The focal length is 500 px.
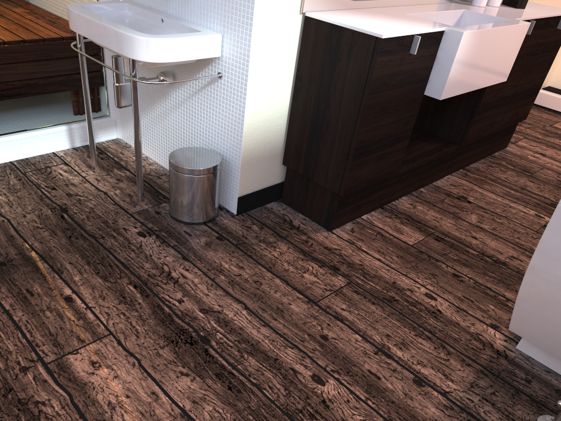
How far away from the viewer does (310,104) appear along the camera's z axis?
6.78 feet

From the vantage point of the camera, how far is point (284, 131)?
2219 millimetres

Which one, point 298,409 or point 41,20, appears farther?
point 41,20

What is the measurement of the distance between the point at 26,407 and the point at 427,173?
6.89ft

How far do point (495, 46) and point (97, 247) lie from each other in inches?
73.7

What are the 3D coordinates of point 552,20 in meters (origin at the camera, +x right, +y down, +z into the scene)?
(1.45, -1.01, 2.72)

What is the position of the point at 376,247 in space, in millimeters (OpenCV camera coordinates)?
(415, 163, 2178)

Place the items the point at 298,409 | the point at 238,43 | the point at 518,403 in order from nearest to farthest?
the point at 298,409
the point at 518,403
the point at 238,43

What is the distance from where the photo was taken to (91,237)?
201cm

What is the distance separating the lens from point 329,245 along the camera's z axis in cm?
216

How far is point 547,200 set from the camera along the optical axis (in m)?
2.77

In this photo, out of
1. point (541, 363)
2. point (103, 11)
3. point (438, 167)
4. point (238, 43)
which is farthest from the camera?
point (438, 167)

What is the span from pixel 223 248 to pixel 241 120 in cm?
52

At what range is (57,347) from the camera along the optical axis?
60.1 inches

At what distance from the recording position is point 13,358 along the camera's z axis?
1473 millimetres

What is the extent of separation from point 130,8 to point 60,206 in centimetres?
92

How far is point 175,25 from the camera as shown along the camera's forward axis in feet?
6.70

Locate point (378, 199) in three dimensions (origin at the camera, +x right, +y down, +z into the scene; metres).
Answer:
(0.47, -0.05, 2.42)

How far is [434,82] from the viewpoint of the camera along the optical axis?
6.87 ft

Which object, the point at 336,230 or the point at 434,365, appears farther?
the point at 336,230

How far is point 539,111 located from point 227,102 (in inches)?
126

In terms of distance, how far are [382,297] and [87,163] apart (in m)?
1.61

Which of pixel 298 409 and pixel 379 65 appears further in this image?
pixel 379 65
